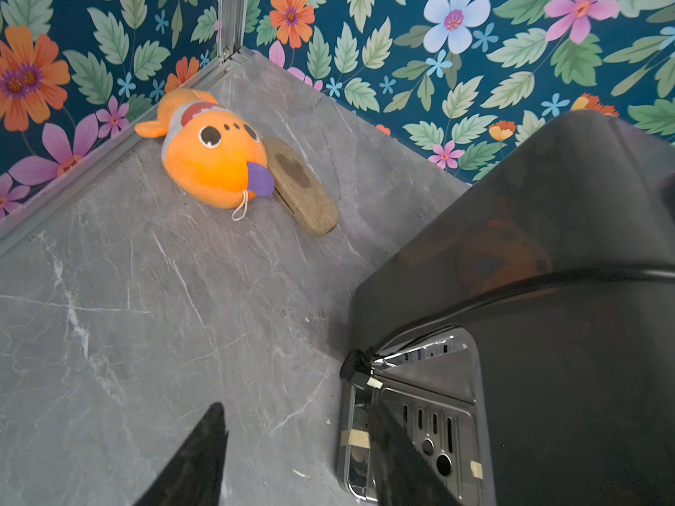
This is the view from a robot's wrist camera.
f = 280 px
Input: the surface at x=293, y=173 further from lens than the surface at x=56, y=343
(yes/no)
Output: Yes.
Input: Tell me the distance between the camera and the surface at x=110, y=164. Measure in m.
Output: 0.333 m.
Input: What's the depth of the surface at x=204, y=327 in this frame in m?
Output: 0.293 m.
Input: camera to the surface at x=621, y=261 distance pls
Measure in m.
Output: 0.127 m.
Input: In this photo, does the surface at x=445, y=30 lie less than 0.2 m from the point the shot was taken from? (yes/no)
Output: No.
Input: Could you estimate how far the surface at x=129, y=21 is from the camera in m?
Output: 0.342 m.
